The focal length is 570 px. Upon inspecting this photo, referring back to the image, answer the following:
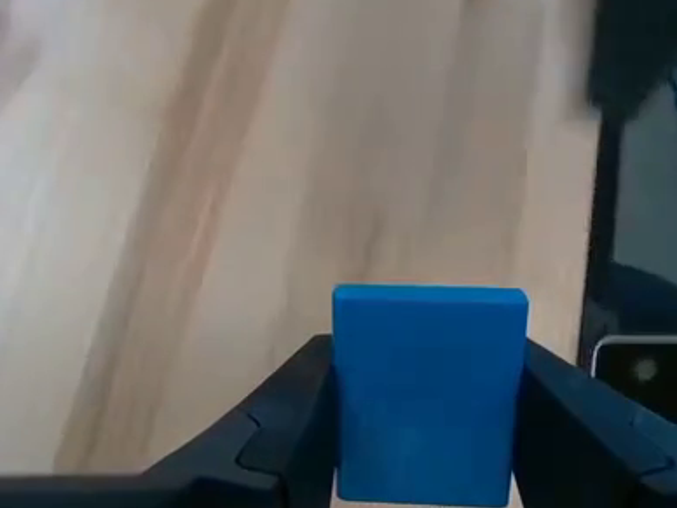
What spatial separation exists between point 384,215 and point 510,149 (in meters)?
0.073

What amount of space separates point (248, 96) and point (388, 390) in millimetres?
118

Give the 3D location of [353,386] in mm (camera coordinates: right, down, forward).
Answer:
(2, 21, 88)

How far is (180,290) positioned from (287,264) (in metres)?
0.033

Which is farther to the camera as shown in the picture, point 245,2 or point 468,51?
point 468,51

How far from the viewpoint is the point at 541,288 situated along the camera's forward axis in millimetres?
229

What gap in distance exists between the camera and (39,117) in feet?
0.479

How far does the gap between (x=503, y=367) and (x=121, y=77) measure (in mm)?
129

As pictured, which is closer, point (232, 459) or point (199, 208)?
point (232, 459)

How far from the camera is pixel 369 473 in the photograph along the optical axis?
3.56 inches

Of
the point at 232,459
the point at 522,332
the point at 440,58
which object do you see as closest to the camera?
the point at 232,459

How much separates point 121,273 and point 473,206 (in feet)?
0.426

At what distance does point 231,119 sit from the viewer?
172mm

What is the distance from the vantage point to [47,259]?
0.465 ft

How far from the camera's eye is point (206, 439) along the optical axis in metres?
0.067

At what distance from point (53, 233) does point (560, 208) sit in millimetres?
196

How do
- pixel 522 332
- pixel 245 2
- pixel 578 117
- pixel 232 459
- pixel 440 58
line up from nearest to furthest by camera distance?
1. pixel 232 459
2. pixel 522 332
3. pixel 245 2
4. pixel 440 58
5. pixel 578 117

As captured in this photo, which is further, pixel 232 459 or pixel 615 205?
pixel 615 205

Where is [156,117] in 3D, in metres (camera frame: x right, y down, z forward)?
(-0.051, -0.038, 0.161)

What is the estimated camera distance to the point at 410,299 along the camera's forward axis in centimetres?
8.4

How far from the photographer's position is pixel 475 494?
0.090 m

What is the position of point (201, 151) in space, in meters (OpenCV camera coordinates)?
(-0.039, -0.030, 0.166)

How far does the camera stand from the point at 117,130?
155 millimetres
